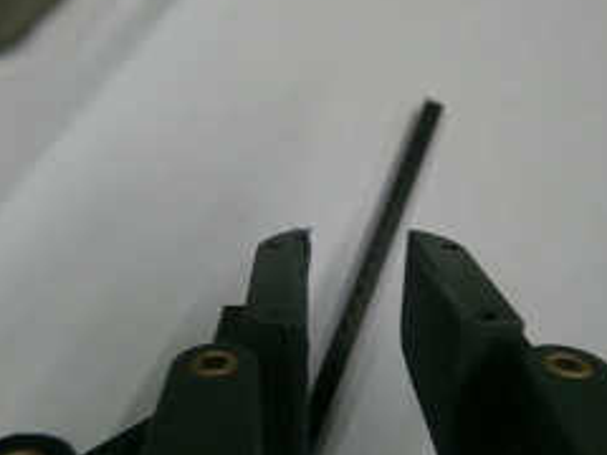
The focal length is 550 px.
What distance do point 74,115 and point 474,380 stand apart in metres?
0.14

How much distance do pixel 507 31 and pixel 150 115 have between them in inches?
4.76

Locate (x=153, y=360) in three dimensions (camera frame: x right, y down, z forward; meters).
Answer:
(-0.035, 0.031, 0.127)

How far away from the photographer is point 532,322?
137 millimetres

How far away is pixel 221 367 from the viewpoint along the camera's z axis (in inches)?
2.75

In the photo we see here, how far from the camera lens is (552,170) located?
0.525 feet

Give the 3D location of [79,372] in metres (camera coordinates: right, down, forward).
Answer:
(-0.051, 0.033, 0.124)

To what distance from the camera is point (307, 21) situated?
181 mm

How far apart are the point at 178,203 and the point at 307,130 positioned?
43 mm

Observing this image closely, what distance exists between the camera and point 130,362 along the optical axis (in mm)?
126

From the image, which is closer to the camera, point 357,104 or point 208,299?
point 208,299

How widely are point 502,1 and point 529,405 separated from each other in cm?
17.0

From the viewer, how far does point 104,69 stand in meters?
0.17

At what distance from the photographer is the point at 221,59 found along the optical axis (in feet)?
0.56

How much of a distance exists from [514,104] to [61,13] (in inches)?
5.75

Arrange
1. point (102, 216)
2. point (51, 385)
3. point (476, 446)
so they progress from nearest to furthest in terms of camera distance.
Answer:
point (476, 446) → point (51, 385) → point (102, 216)

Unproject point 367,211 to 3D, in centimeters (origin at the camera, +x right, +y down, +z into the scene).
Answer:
(1.8, -0.4, 14.9)

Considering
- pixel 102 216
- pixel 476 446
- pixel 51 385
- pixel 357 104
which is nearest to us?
pixel 476 446

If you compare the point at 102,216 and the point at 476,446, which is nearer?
the point at 476,446

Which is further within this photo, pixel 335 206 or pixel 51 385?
pixel 335 206

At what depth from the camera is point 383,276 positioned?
5.53 inches

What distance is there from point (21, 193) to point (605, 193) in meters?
0.16

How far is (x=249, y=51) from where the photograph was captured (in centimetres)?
17.3
